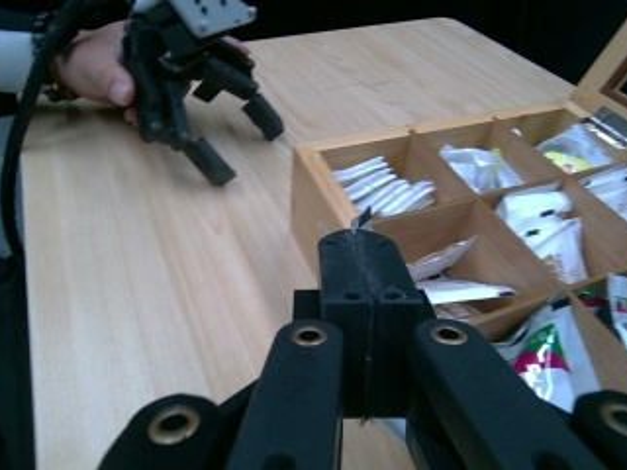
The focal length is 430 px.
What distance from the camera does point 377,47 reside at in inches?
22.03

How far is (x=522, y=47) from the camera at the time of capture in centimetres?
149.6

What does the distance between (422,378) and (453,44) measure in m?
0.616

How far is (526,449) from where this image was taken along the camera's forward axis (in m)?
0.048

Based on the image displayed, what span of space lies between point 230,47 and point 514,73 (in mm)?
368

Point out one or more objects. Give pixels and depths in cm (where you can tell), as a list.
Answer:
- sachet (361, 220)
- box wall (314, 210): 25.5 cm

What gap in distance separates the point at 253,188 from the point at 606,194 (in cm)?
24.9

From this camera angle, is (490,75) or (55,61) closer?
(55,61)

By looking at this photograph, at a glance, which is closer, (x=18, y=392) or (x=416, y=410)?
(x=416, y=410)

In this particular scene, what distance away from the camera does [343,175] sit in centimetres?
25.4

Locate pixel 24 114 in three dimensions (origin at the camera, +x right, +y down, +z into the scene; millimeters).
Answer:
(-226, -95, 334)

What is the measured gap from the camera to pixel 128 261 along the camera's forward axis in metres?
0.287

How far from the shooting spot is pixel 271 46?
54.3cm

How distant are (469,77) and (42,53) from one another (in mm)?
444

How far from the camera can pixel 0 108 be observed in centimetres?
38.0

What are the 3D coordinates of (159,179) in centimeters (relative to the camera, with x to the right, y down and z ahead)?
(-12.6, -4.6, 34.9)

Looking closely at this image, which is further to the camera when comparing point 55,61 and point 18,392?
point 55,61

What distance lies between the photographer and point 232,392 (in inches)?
9.01
